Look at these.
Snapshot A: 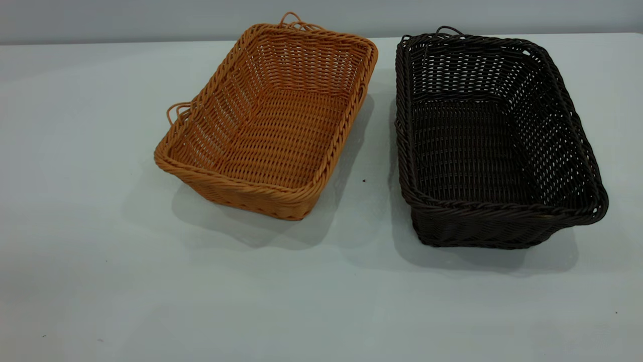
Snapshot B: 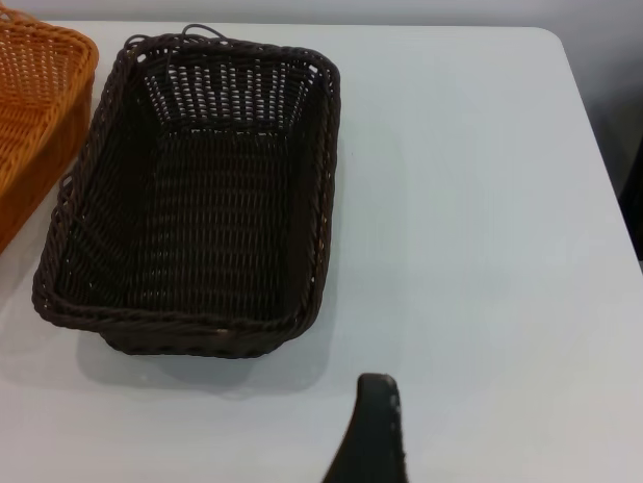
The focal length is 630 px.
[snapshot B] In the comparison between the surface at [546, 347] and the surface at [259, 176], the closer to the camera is the surface at [546, 347].
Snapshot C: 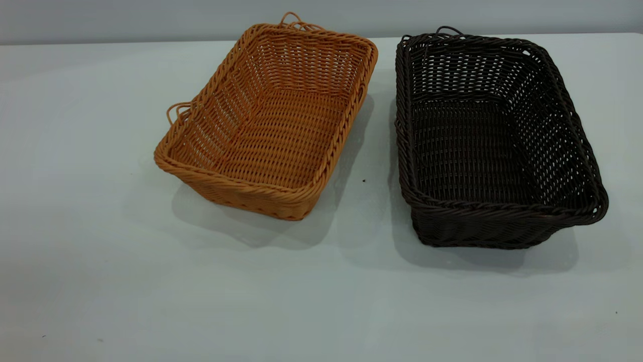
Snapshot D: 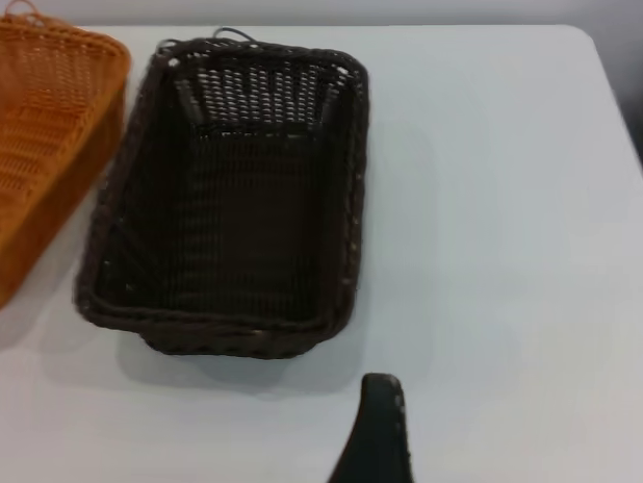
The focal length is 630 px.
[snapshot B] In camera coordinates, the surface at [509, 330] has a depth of 52.5 centimeters.
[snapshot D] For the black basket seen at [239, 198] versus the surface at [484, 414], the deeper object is the black basket seen at [239, 198].
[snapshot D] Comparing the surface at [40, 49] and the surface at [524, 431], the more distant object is the surface at [40, 49].
